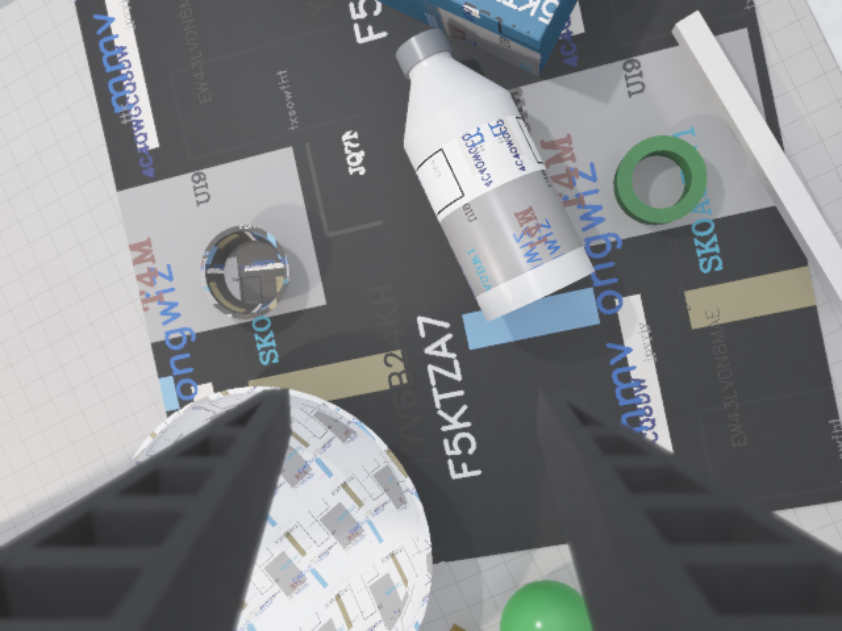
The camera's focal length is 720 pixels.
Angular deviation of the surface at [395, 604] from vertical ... 45 degrees
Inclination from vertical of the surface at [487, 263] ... 58 degrees
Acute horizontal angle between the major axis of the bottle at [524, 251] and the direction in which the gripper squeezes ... 64 degrees
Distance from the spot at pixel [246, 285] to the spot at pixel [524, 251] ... 0.185 m
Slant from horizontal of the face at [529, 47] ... 90 degrees
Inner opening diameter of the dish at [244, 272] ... 0.051 m
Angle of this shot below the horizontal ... 80 degrees
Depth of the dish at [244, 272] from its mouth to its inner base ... 0.016 m
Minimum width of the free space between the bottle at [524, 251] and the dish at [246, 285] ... 0.093 m
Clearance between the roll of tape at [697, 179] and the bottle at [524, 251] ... 0.032 m
